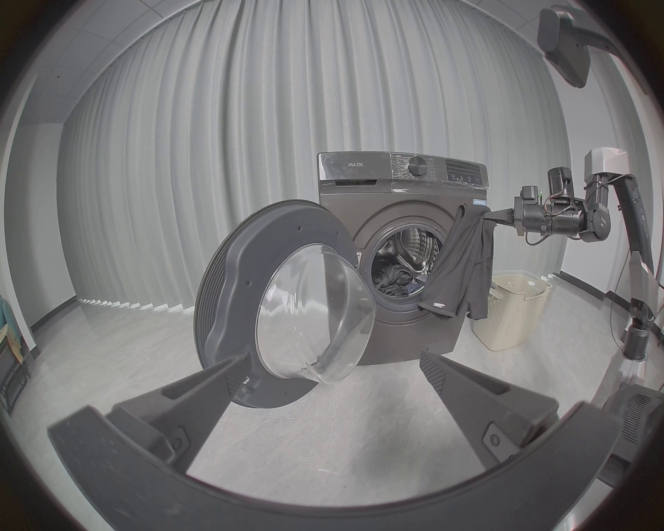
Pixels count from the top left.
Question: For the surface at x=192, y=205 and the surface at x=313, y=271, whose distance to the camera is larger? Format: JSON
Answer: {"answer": "surface at x=192, y=205"}

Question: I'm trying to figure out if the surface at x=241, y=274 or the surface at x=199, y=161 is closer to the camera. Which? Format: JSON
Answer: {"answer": "surface at x=241, y=274"}

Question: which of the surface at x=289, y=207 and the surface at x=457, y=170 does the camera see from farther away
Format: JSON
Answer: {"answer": "surface at x=457, y=170"}

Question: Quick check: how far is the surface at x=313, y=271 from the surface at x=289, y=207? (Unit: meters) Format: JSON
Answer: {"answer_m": 0.129}

